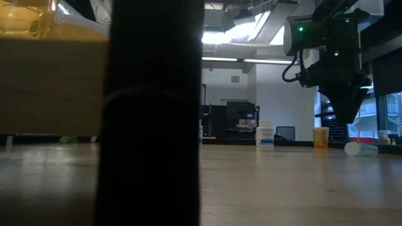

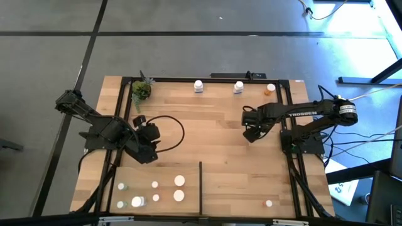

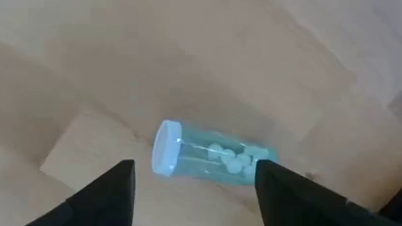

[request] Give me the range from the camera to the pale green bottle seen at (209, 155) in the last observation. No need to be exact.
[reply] 6 inches
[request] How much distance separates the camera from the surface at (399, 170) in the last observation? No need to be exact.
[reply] 8 inches
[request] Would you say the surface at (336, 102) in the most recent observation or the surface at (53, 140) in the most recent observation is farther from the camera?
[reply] the surface at (336, 102) in the most recent observation
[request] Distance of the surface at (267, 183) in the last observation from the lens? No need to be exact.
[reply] 4 inches
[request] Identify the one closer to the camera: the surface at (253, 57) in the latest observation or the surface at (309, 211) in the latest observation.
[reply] the surface at (309, 211) in the latest observation
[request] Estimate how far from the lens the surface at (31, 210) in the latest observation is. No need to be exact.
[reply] 6 inches
